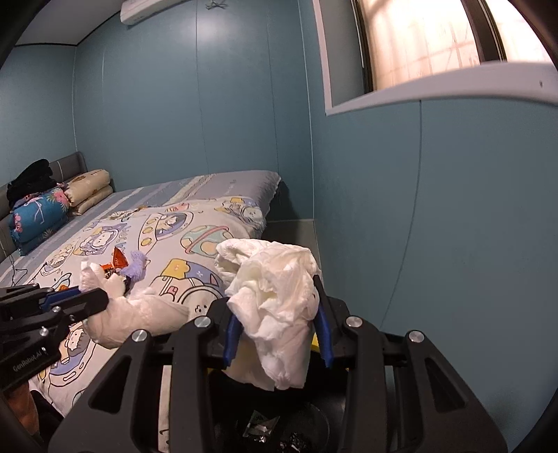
[INFO] depth to the surface at <243, 50>: 1.23 metres
[INFO] camera range to the surface at <160, 164>: 1.70 metres
[INFO] range to the surface at <303, 193>: 1.75 metres
[INFO] the surface at <146, 115> depth estimate: 1.48 metres
[INFO] farther from camera (the surface at <308, 226> vs the surface at <175, 305>): The surface at <308, 226>
